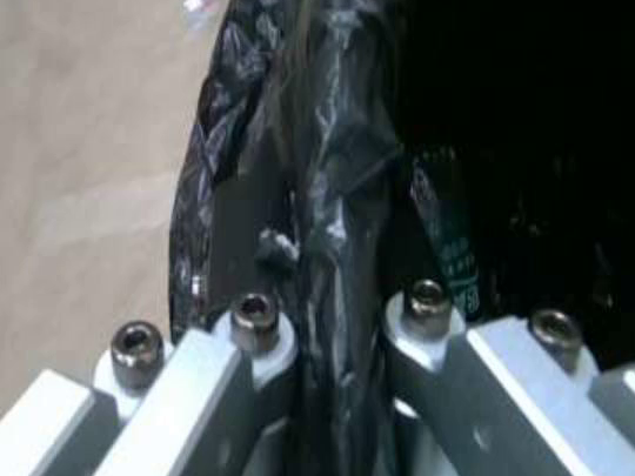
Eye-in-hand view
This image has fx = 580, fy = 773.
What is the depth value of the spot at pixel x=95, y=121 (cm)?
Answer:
Roughly 57.0 centimeters from the viewpoint.
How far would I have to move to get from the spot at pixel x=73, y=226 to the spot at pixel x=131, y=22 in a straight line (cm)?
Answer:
20.8 centimeters or so.
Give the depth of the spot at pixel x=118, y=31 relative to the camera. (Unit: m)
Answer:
Its depth is about 0.623 meters.
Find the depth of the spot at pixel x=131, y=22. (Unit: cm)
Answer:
It's 62.6 centimeters away.
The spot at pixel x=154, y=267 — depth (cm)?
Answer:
I'd say 49.7 centimeters.
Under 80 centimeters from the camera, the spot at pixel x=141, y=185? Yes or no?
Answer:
Yes.
